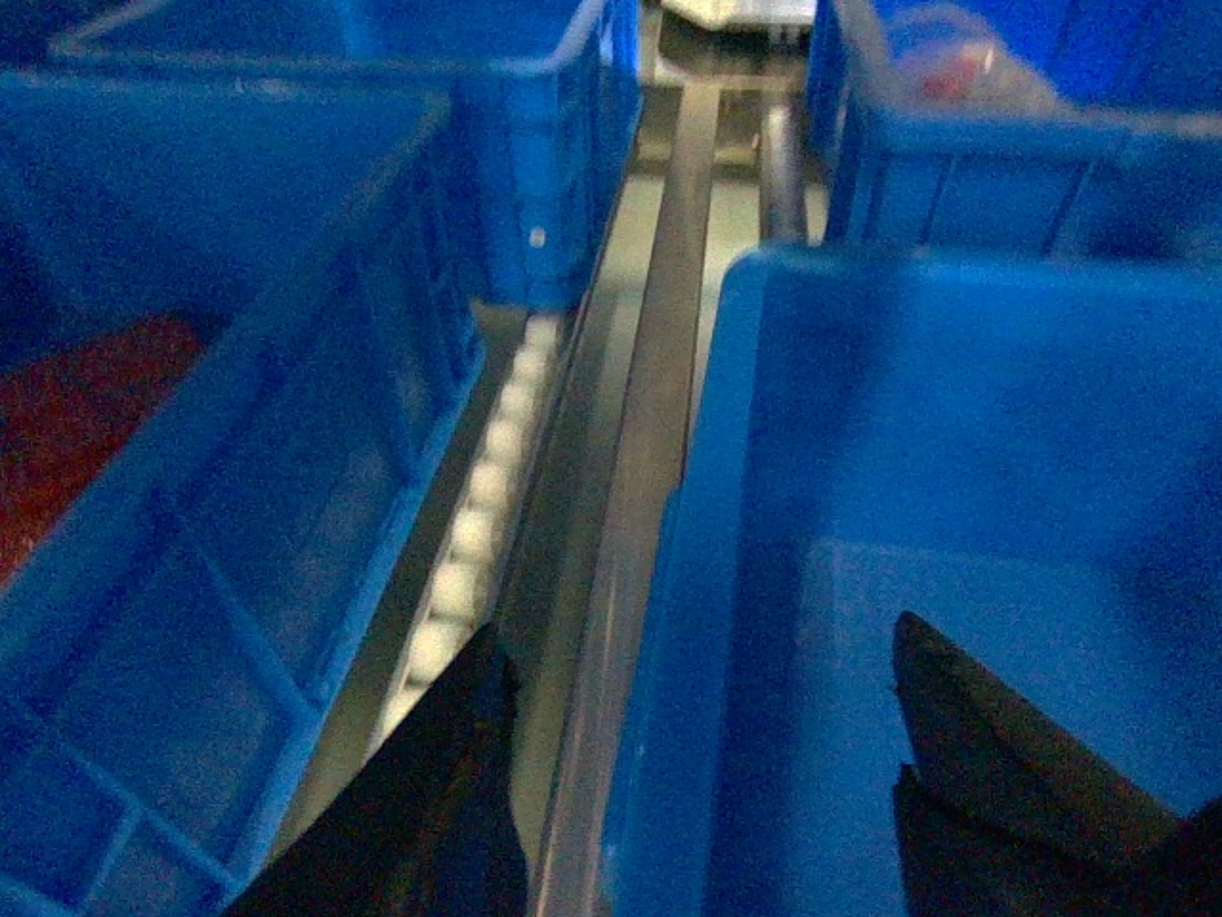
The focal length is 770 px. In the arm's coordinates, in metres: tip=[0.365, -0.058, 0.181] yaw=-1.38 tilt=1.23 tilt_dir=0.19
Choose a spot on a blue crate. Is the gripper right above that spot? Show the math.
Blue crate: pixel (974, 447)
Where the gripper would land: (680, 801)
Gap right in the image ≈ 0.140 m
Gap up in the image ≈ 0.174 m
Image right, in the arm's axes = (cos(yaw), sin(yaw)) = (cos(-1.38), sin(-1.38)) = (0.190, -0.982)
Image up, in the arm's axes = (-sin(yaw), cos(yaw)) = (0.982, 0.190)
Move = gap right × image right + gap up × image up = 0.140 × (0.190, -0.982) + 0.174 × (0.982, 0.190) = (0.197, -0.104) m
Target = tip + move = (0.365, -0.058) + (0.197, -0.104) = (0.562, -0.162) m
Length of the move = √(0.197² + (-0.104)²) = 0.223 m
Lined up (within 0.02 m)? 0.223 ≥ 0.02, so no
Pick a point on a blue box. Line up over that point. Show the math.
Blue box: pixel (537, 77)
Where the gripper would land: (680, 801)
Gap right in the image ≈ -0.057 m
Gap up in the image ≈ 0.397 m
Image right, in the arm's axes = (cos(yaw), sin(yaw)) = (cos(-1.38), sin(-1.38)) = (0.190, -0.982)
Image up, in the arm's axes = (-sin(yaw), cos(yaw)) = (0.982, 0.190)
Move = gap right × image right + gap up × image up = -0.057 × (0.190, -0.982) + 0.397 × (0.982, 0.190) = (0.379, 0.131) m
Target = tip + move = (0.365, -0.058) + (0.379, 0.131) = (0.744, 0.073) m
Length of the move = √(0.379² + 0.131²) = 0.401 m
Lined up before moving (within 0.02 m)? 0.401 ≥ 0.02, so no
